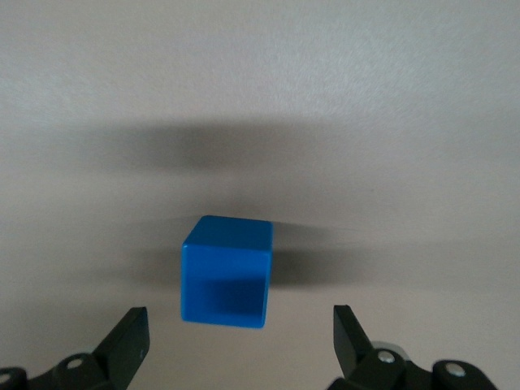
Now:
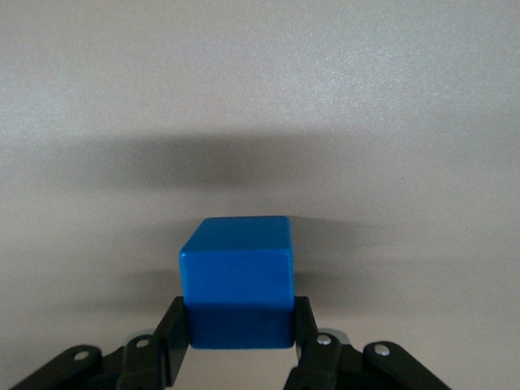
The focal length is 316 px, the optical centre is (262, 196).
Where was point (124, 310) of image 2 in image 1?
[126, 282]
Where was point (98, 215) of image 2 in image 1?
[102, 195]
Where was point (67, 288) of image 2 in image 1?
[72, 261]
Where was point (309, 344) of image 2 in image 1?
on the gripper
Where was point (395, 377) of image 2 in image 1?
on the gripper
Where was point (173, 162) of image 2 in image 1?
[173, 147]
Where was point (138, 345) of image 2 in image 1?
on the gripper
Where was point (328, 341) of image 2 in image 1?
on the gripper
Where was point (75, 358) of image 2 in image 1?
on the gripper
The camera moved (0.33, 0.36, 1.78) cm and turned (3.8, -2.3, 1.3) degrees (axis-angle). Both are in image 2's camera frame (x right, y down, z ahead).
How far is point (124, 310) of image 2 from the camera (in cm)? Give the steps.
Match in image 1: (126, 282)
Lens distortion: small
Corrected for the turn = (126, 282) rotated by (-3.8, 2.3, -1.3) degrees = (140, 306)
Shift in x = 140 - 124 = 16 px
Pixels from centre = 140 - 262 = -122 px
Depth = (focal length × move right - pixels from centre × move ahead) / shift = (316 × 0.33 - (-122) × 1.78) / 16 = (104.28 - (-217.16)) / 16 = 321.44 / 16 = 20.1 cm
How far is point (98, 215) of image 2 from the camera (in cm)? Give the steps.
Match in image 1: (102, 195)
Lens distortion: small
Corrected for the turn = (102, 195) rotated by (-3.8, 2.3, -1.3) degrees = (118, 219)
Shift in x = 118 - 98 = 20 px
Pixels from centre = 118 - 262 = -144 px
Depth = (focal length × move right - pixels from centre × move ahead) / shift = (316 × 0.33 - (-144) × 1.78) / 20 = (104.28 - (-256.32)) / 20 = 360.6 / 20 = 18.0 cm
